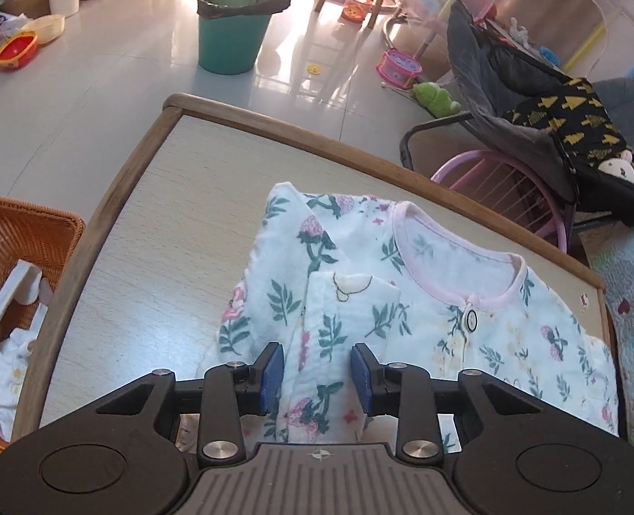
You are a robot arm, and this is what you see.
Between the spot at pixel (x=564, y=377) and the spot at pixel (x=283, y=49), the one closer to the camera is the spot at pixel (x=564, y=377).
Comparing the spot at pixel (x=119, y=175) and the spot at pixel (x=433, y=170), the more distant object is the spot at pixel (x=433, y=170).
Of the spot at pixel (x=287, y=416) and the spot at pixel (x=377, y=309), the one in front from the camera's view is the spot at pixel (x=287, y=416).
The photo places the spot at pixel (x=538, y=37) at a depth of 1716 millimetres.
Measured point to point, the spot at pixel (x=377, y=309) and the spot at pixel (x=119, y=175) are 179 millimetres apart.
Measured in 3D, the distance from the spot at pixel (x=538, y=37) to the spot at pixel (x=564, y=377) is 2706 millimetres.
